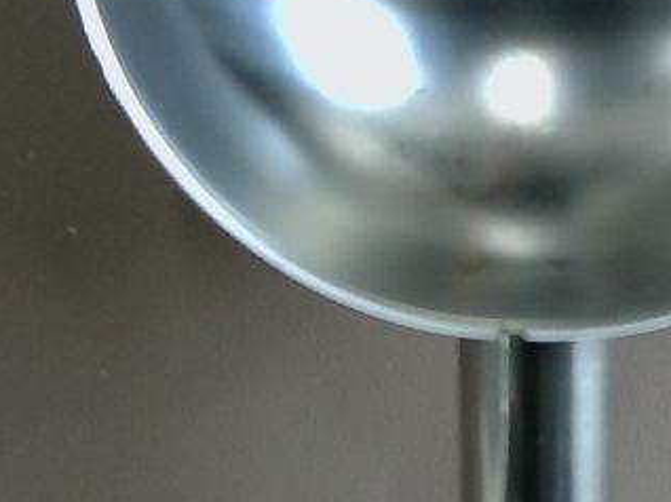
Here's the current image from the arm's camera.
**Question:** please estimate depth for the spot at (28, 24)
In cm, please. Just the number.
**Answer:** 16

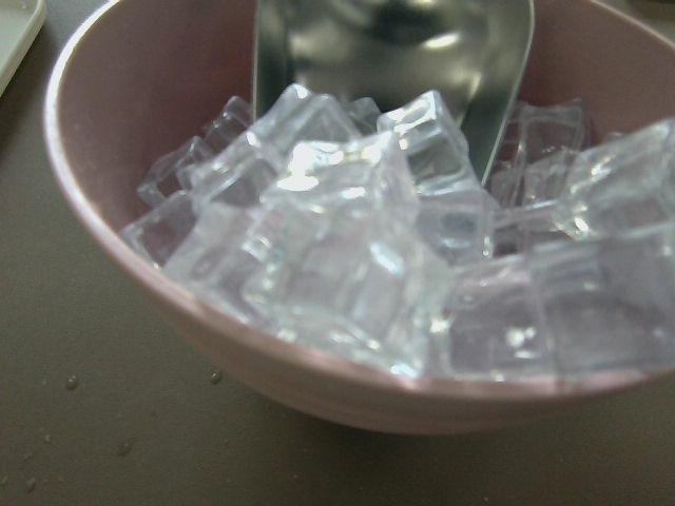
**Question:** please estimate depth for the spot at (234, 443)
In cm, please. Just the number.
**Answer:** 19

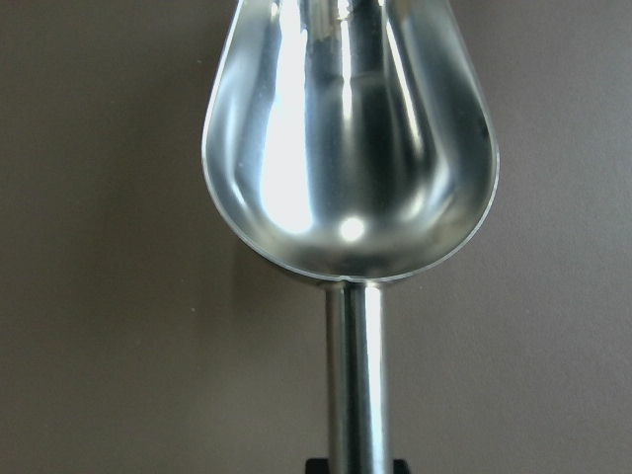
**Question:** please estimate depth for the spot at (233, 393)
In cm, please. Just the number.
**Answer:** 20

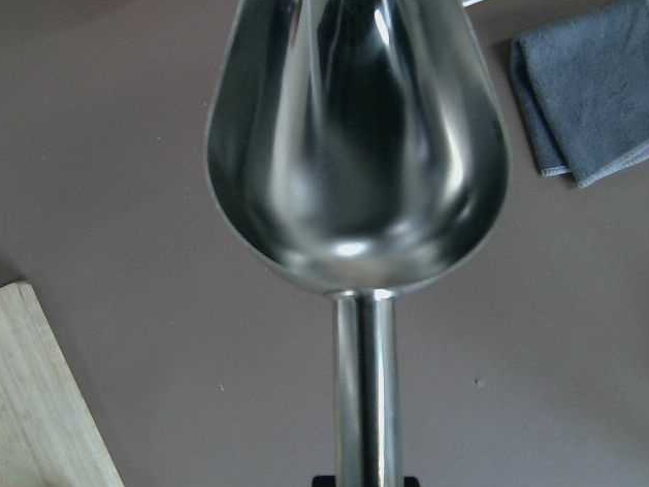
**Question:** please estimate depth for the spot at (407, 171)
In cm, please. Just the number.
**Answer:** 13

